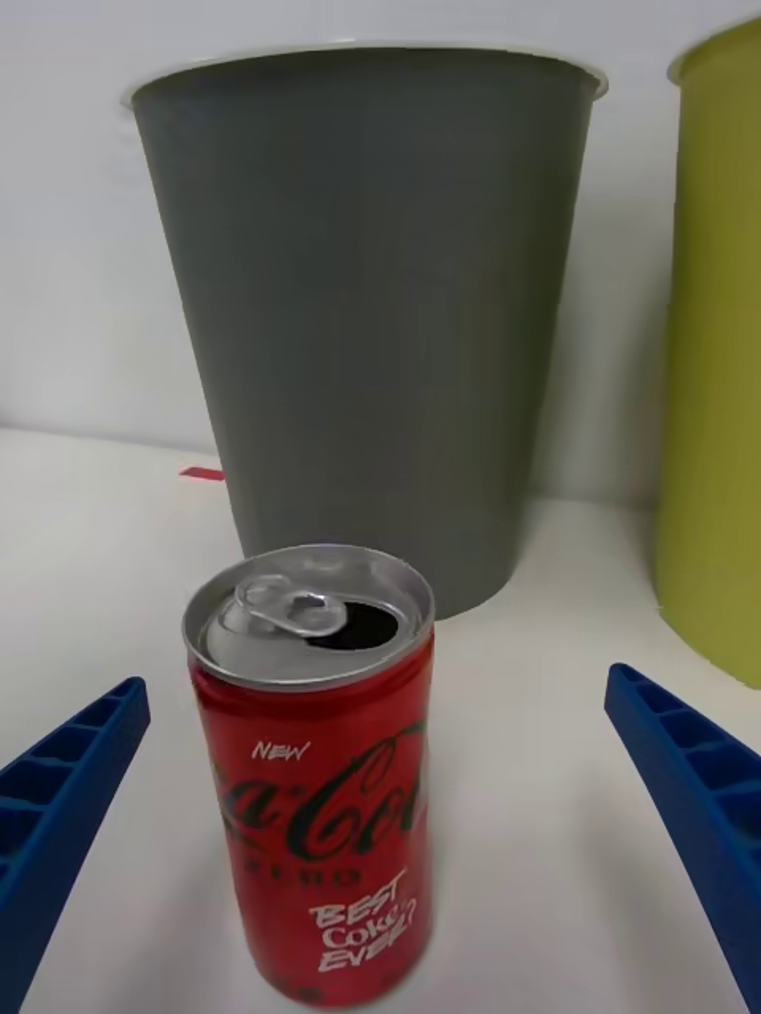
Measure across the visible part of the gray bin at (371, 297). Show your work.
Actual size ≈ 16.6 cm
Edges: (176, 276), (549, 346)
Size in the image = √((549 - 176)² + (346 - 276)²) = 380 px
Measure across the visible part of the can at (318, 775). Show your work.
Actual size ≈ 4.5 cm
Edges: (214, 775), (425, 775)
Size in the image = 425 - 214 = 211 px
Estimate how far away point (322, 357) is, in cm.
23.8
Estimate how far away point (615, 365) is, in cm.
38.1
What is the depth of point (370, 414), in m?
0.25
